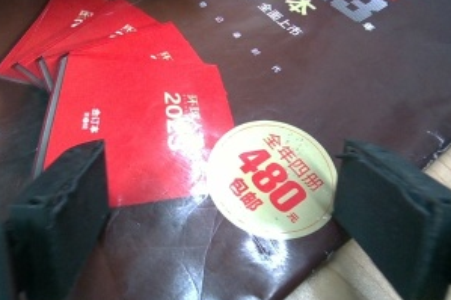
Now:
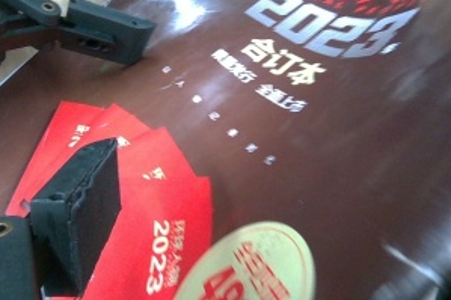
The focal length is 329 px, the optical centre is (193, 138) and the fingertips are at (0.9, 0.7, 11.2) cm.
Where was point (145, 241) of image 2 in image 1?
[156, 107]
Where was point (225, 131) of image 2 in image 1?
[230, 33]
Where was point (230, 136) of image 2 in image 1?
[234, 37]
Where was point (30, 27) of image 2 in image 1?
out of view
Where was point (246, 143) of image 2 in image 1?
[251, 47]
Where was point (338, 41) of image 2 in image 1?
out of view
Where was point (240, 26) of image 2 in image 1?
out of view
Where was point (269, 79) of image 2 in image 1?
[268, 0]
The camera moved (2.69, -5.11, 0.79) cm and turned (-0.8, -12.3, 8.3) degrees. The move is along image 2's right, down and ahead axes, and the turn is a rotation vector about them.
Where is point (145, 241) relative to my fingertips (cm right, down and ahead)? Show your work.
In image 1: (156, 107)
Lens distortion: small
With the camera's turn undone = (156, 107) rotated by (0.8, 12.3, -8.3) degrees = (222, 103)
Parallax in y = 103 - 241 = -138 px
Pixels from centre = 103 - 138 = -35 px
Depth = (focal length * move down - pixels from centre * move ahead) / parallax = (329 * (-5.11) - (-35) * 0.79) / (-138) = (-1681.19 - (-27.65)) / (-138) = -1653.54 / (-138) = 12.0 cm
Right of the camera = (x - centre x) * depth / focal length = (145 - 193) * 12.0 / 329 = -1.8 cm
Down from the camera = (y - centre y) * depth / focal length = (241 - 138) * 12.0 / 329 = 3.8 cm
From the fingertips = (right, down, depth) - fingertips = (-1.8, 3.8, 12.0) - (0.9, 0.7, 11.2) = (-2.7, 3.1, 0.8) cm
If I closed now, would that point be between the fingertips? no
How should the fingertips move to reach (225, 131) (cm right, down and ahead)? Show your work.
In image 1: (230, 33)
Lens distortion: small
With the camera's turn undone = (230, 33) rotated by (0.8, 12.3, -8.3) degrees = (287, 13)
Parallax in y = 13 - 131 = -118 px
Pixels from centre = 13 - 138 = -125 px
Depth = (focal length * move down - pixels from centre * move ahead) / parallax = (329 * (-5.11) - (-125) * 0.79) / (-118) = (-1681.19 - (-98.75)) / (-118) = -1582.44 / (-118) = 13.4 cm
Right of the camera = (x - centre x) * depth / focal length = (225 - 193) * 13.4 / 329 = 1.3 cm
Down from the camera = (y - centre y) * depth / focal length = (131 - 138) * 13.4 / 329 = -0.3 cm
From the fingertips = (right, down, depth) - fingertips = (1.3, -0.3, 13.4) - (0.9, 0.7, 11.2) = (0.4, -1.0, 2.2) cm
If I closed now, would that point be between the fingertips? no
